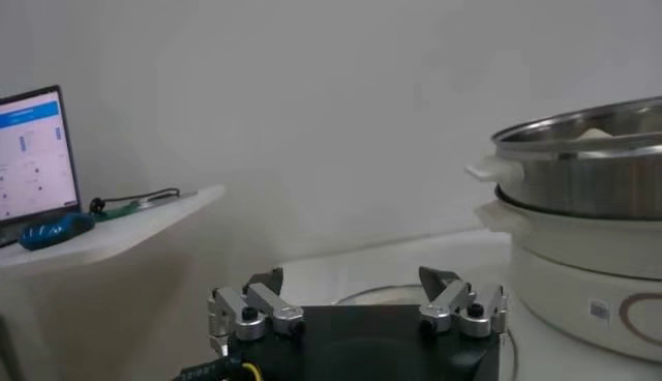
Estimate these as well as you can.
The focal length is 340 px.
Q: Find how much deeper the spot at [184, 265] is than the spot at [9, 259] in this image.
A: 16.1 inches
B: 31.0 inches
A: A
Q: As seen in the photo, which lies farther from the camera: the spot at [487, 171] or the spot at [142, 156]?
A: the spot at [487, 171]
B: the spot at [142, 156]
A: B
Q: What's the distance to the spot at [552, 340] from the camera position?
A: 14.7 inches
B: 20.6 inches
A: A
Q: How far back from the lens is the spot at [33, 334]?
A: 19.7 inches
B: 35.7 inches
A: B
